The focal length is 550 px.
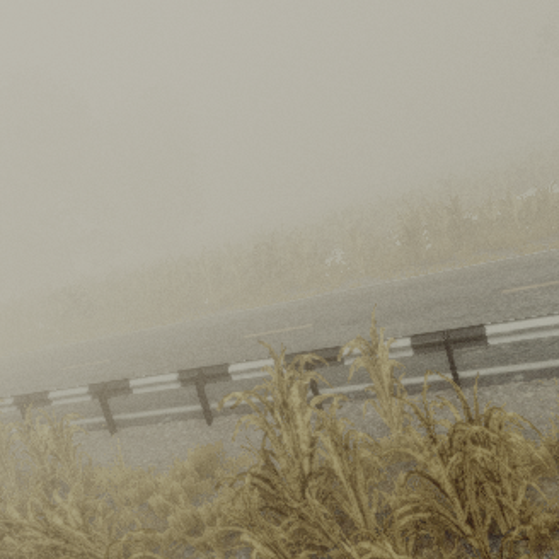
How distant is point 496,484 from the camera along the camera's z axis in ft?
16.5

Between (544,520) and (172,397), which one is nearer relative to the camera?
(544,520)

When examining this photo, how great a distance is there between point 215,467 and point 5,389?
9.82 meters

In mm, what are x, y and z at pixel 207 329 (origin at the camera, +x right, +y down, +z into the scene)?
(-2101, 1398, 15338)

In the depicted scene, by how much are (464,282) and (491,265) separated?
5.54ft

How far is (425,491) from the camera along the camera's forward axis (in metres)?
5.29

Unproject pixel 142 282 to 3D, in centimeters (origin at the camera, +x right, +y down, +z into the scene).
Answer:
(-569, 8, 2202)

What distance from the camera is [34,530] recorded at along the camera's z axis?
5910mm

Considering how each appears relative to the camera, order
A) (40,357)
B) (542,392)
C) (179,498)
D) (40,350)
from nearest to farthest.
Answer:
(179,498) < (542,392) < (40,357) < (40,350)

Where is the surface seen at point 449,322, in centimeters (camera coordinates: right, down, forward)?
(313, 80, 1044)

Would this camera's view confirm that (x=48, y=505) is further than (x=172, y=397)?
No

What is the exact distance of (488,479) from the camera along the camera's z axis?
16.2ft

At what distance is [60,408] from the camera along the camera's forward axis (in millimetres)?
11851

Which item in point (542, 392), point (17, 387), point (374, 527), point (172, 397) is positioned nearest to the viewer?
point (374, 527)

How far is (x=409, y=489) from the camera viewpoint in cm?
555

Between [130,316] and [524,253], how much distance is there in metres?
14.0

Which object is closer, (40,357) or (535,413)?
(535,413)

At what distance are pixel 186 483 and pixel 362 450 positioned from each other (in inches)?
115

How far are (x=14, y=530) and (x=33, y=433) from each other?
2.53 m

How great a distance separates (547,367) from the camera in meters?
7.89
